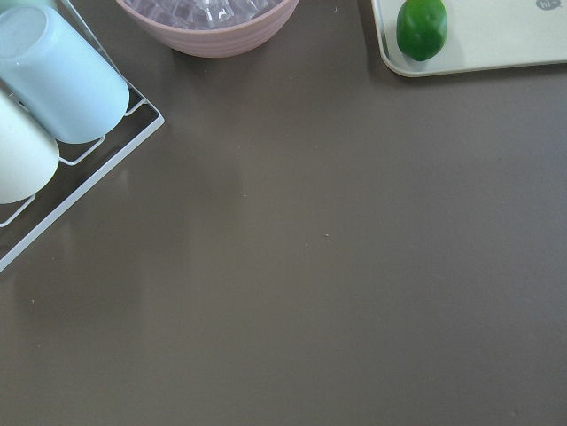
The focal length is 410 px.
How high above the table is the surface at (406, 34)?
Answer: 3.7cm
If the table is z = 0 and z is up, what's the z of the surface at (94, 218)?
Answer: 0.0cm
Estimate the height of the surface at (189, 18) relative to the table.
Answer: 6.7cm
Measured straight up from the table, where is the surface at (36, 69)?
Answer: 15.2cm
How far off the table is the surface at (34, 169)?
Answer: 10.1cm
